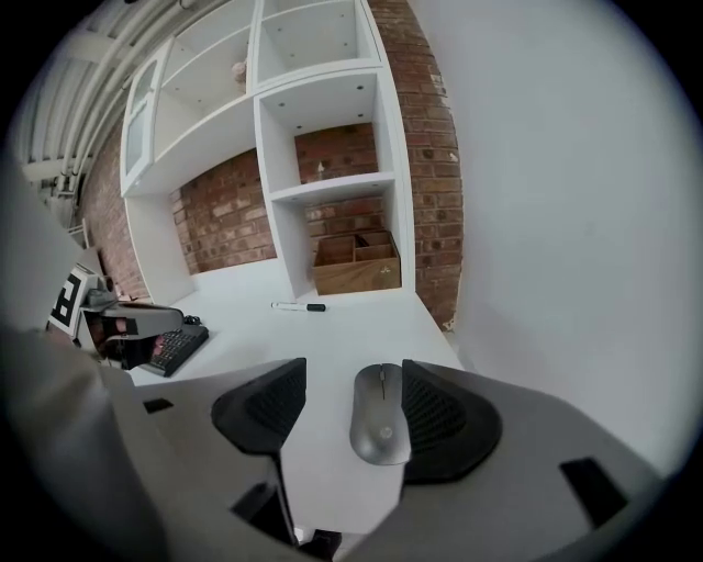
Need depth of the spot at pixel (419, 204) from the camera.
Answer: The camera is 0.574 m from the spot at pixel (419, 204).
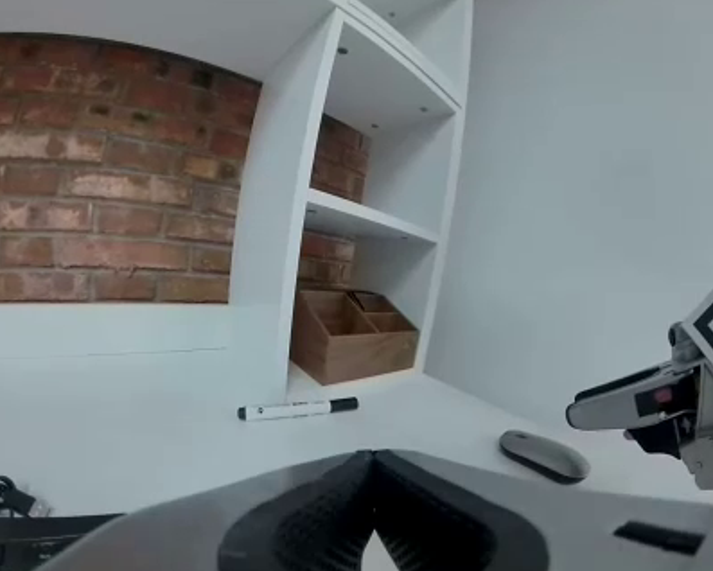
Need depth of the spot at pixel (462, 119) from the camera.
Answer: The camera is 0.454 m from the spot at pixel (462, 119).
